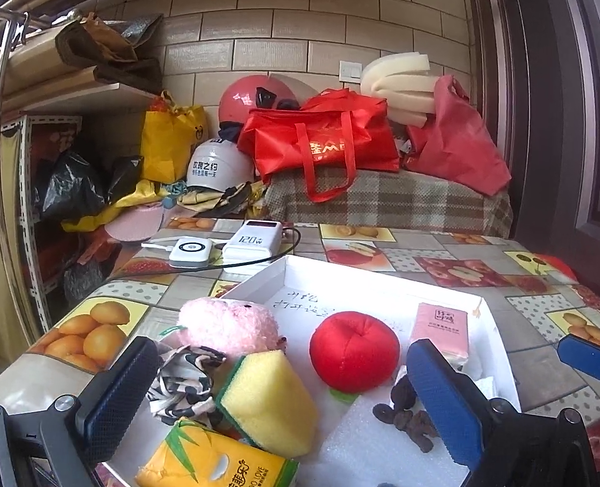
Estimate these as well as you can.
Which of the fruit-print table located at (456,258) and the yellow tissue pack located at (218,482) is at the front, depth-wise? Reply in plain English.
For the fruit-print table located at (456,258) versus the yellow tissue pack located at (218,482), closer to the camera is the yellow tissue pack.
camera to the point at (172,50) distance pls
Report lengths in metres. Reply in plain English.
From the viewpoint of this photo, the point at (172,50) is 0.915 m away.
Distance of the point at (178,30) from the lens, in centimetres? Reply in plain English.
Along the camera's viewing axis, the point at (178,30) is 88.9 cm out.
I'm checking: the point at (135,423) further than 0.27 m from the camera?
No.
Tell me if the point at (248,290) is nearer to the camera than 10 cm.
No.
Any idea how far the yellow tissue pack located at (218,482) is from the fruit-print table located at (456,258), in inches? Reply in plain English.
The segment joining the yellow tissue pack located at (218,482) and the fruit-print table located at (456,258) has a length of 22.0 in.
